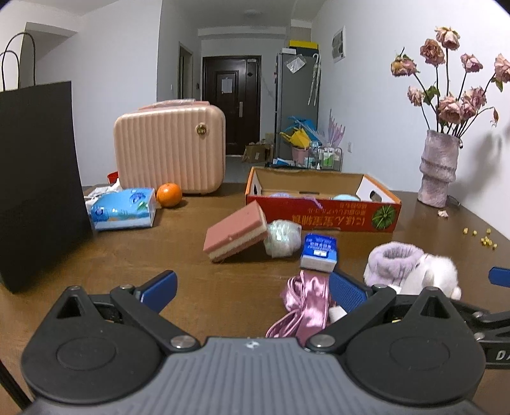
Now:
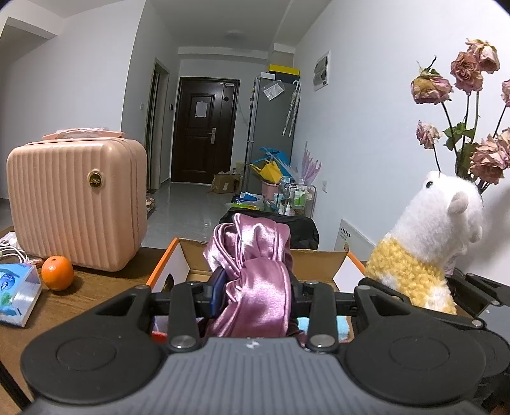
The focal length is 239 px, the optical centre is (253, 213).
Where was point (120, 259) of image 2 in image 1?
[215, 183]
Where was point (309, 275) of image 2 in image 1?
[339, 190]
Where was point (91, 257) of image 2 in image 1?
[193, 183]
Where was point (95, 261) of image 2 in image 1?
[196, 186]
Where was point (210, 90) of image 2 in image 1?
[233, 67]
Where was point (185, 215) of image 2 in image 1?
hidden
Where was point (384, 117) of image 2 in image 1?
[394, 85]
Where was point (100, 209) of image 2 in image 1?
[205, 148]
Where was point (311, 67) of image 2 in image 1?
[329, 42]
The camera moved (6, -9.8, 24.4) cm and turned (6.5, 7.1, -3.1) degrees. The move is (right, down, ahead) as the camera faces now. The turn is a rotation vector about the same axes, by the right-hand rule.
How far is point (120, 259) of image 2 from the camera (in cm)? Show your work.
In image 1: (215, 183)
Lens distortion: too large to triangulate
Estimated depth ≈ 36.2 cm
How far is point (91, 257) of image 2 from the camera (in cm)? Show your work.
In image 1: (193, 183)
Lens distortion: too large to triangulate
Estimated depth ≈ 34.7 cm
